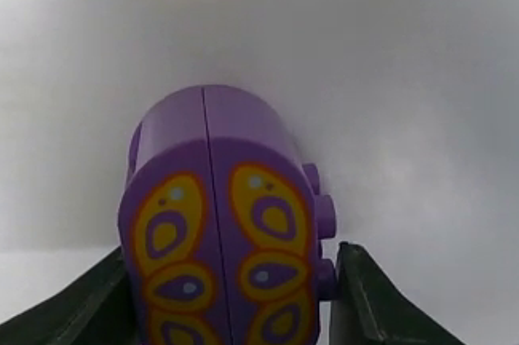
Is the purple lego seen at (225, 222) less than 88 mm from the gripper's fingertips?

yep

